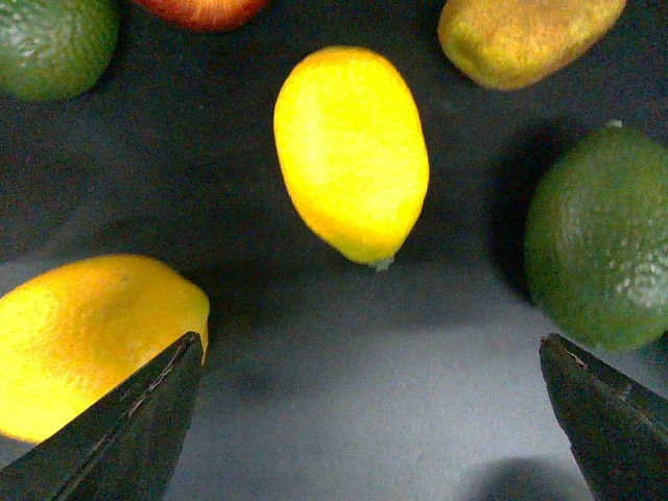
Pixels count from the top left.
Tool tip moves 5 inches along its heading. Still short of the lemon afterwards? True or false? False.
